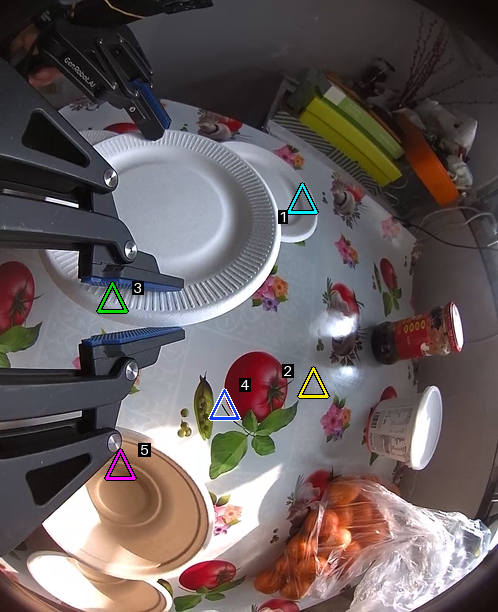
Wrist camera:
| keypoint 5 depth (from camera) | 14.0 centimetres |
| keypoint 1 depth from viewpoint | 30.9 centimetres |
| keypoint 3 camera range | 11.0 centimetres |
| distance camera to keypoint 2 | 24.1 centimetres |
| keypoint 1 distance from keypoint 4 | 28.9 centimetres |
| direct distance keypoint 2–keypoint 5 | 20.9 centimetres |
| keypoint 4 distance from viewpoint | 19.6 centimetres |
